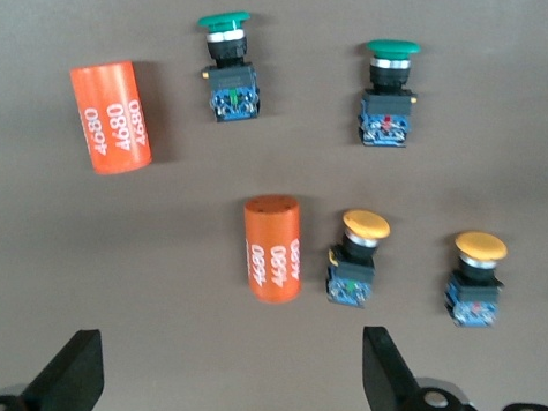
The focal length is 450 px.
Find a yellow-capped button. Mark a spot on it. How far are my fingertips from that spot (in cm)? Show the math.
Where the fingertips would meet: at (235, 339), depth ~ 16.4 cm
Yellow-capped button: at (366, 223), depth ~ 36.6 cm
Ahead = object depth - fingertip depth = 36.6 - 16.4 = 20.2 cm
Right of the fingertips ~ 9.5 cm
Down from the fingertips ~ -1.9 cm
Distance = sqrt(ahead**2 + right**2 + down**2) = sqrt(20.2**2 + 9.5**2 + (-1.9)**2) = 22.4 cm
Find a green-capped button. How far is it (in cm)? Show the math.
Pixel: (396, 50)
Edges: (372, 50), (419, 50)
Span in pixels = 419 - 372 = 47 px
Physical span ~ 3.4 cm
Depth = focal length * physical span / span in pixels = 450 * 3.4 / 47 = 32.6 cm
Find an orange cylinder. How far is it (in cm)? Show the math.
Pixel: (106, 95)
Edges: (100, 65), (123, 171)
Span in pixels = sqrt((123 - 100)**2 + (171 - 65)**2) = 108 px
Physical span ~ 8.0 cm
Depth = focal length * physical span / span in pixels = 450 * 8.0 / 108 = 33.3 cm
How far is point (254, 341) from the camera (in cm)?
43.3
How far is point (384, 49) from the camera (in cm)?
32.0
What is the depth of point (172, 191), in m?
0.390
